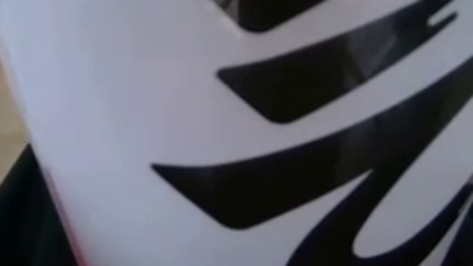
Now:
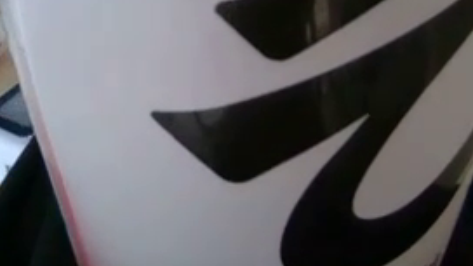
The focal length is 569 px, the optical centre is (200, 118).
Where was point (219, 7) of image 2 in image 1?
moved
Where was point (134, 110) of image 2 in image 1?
moved
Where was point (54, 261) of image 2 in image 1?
on the gripper
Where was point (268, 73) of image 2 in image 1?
moved
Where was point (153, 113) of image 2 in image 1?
moved
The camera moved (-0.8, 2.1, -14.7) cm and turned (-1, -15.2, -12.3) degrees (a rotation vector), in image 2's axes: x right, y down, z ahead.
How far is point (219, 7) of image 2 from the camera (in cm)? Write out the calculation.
In image 1: it moved, so can't triangulate
Estimated depth ~ 5.4 cm
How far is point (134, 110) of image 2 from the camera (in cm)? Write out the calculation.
In image 1: it moved, so can't triangulate
Estimated depth ~ 6.1 cm
